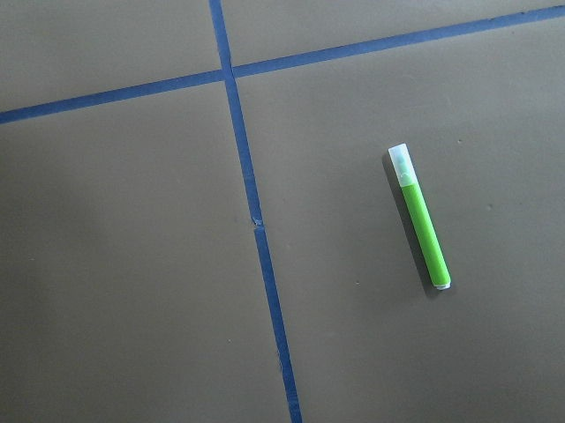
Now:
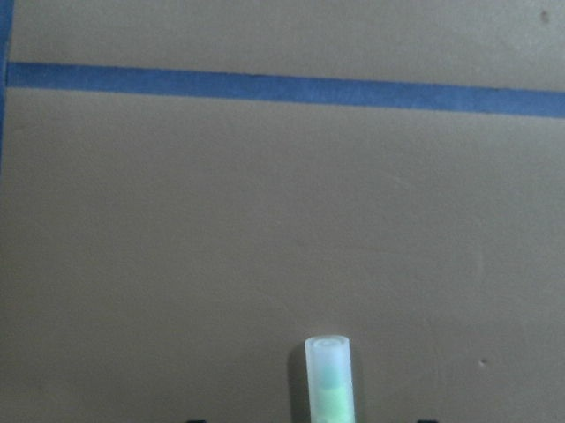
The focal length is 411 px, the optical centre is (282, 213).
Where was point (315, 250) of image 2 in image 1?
[382, 113]
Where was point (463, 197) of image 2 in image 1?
[436, 76]
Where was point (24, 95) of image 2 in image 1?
[243, 79]
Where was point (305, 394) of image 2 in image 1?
[392, 172]
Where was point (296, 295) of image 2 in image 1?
[378, 133]
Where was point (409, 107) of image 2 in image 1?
[405, 44]
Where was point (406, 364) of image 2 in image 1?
[429, 150]
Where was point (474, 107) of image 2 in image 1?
[431, 37]
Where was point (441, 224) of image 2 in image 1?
[430, 89]
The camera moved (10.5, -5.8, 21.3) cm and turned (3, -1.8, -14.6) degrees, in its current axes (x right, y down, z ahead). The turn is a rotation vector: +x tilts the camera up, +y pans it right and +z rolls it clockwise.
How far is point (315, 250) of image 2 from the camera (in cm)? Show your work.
Same point in image 1: (382, 113)
Lens distortion: small
Without the rotation = (382, 113) rotated by (-3, 1.8, 14.6) degrees = (414, 164)
Parallax in x = 414 - 315 = 99 px
Pixels from centre = 414 - 282 = 132 px
Depth = (focal length × move right - pixels from centre × move ahead) / parallax = (411 × 10.5 - 132 × 21.3) / 99 = (4315.5 - 2811.6) / 99 = 1503.9 / 99 = 15.2 cm
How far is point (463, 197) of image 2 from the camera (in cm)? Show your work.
Same point in image 1: (436, 76)
Lens distortion: small
Without the rotation = (436, 76) rotated by (-3, 1.8, 14.6) degrees = (476, 142)
Parallax in y = 142 - 197 = -55 px
Pixels from centre = 142 - 213 = -71 px
Depth = (focal length × move down - pixels from centre × move ahead) / parallax = (411 × (-5.8) - (-71) × 21.3) / (-55) = (-2383.8 - (-1512.3)) / (-55) = -871.5 / (-55) = 15.8 cm
